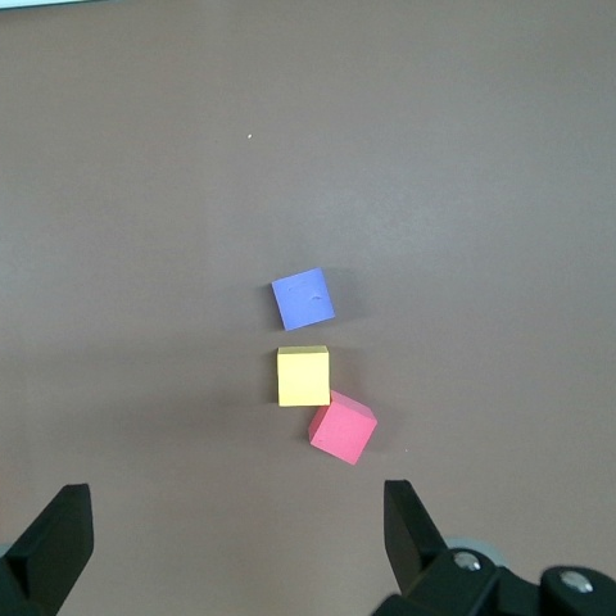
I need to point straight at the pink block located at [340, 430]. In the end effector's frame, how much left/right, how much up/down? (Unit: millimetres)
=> Right 97 millimeters, down 131 millimeters.
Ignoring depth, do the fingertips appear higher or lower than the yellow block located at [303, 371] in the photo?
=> Lower.
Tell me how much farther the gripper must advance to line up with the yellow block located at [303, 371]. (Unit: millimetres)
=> Approx. 411 millimeters.
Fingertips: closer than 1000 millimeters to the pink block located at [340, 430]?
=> yes
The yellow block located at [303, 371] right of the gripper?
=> yes
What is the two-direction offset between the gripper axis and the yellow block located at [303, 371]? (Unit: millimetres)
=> Right 52 millimeters, down 60 millimeters.
